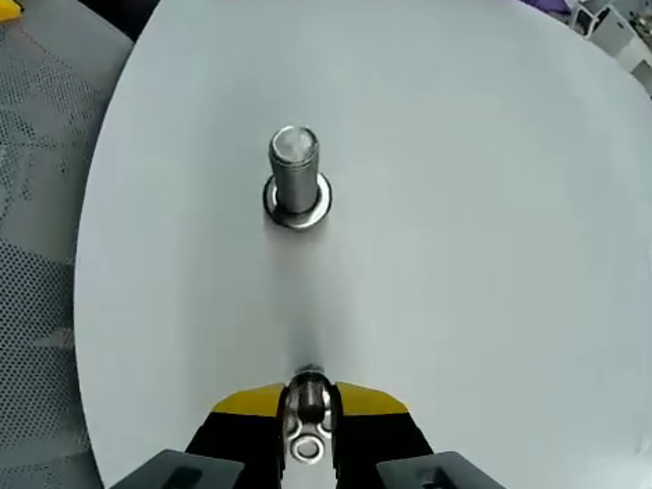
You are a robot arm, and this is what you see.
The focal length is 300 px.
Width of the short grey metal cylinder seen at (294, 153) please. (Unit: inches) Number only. 0.7
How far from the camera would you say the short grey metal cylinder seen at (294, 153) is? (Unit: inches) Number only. 4.1
